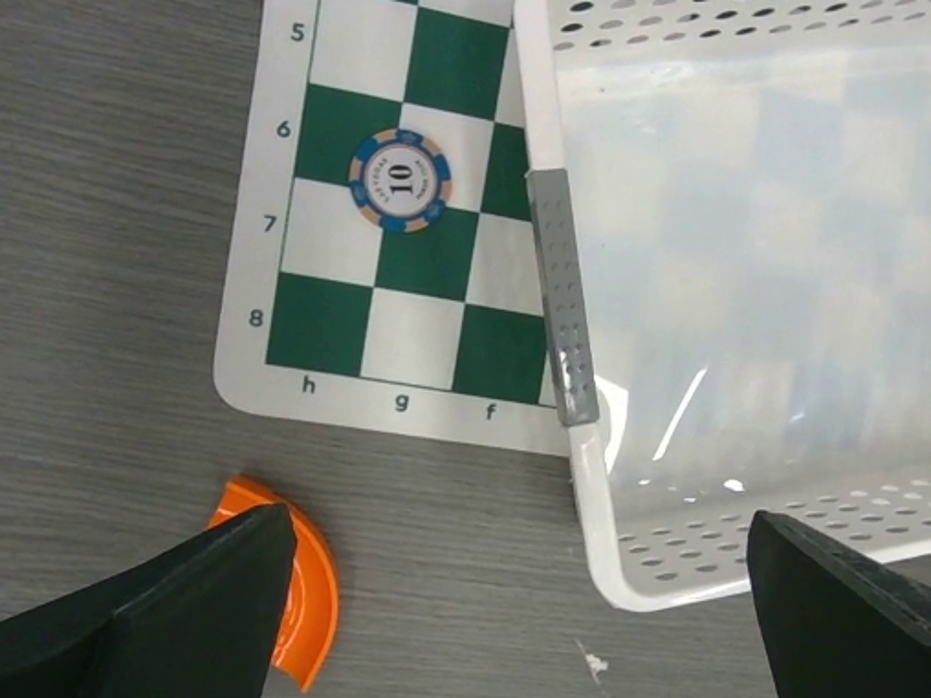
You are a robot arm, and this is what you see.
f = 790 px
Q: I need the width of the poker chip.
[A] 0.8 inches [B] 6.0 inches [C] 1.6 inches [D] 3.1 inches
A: C
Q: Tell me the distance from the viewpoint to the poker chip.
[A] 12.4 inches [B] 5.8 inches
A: A
